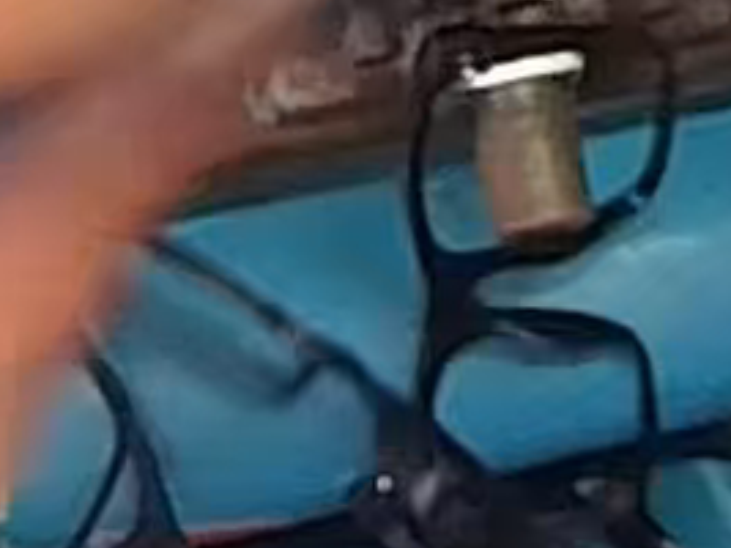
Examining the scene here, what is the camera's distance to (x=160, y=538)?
457 mm

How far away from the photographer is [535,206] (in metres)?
0.38

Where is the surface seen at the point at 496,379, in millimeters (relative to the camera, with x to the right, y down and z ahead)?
(27, 22, 449)

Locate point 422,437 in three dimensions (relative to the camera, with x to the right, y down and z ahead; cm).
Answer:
(1.1, 3.3, 44.2)

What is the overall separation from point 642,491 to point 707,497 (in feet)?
0.05

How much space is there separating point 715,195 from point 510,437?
65 millimetres

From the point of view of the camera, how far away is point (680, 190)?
447 mm

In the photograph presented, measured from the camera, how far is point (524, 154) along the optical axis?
1.245 feet

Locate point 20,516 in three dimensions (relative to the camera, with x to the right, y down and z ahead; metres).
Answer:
(-0.073, 0.051, 0.456)

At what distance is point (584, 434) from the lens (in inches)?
17.83

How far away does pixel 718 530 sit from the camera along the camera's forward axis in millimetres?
558

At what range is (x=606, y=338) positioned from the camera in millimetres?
449

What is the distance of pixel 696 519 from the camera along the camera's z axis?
560mm

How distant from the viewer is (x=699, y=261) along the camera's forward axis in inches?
17.72

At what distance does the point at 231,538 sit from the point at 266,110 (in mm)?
107
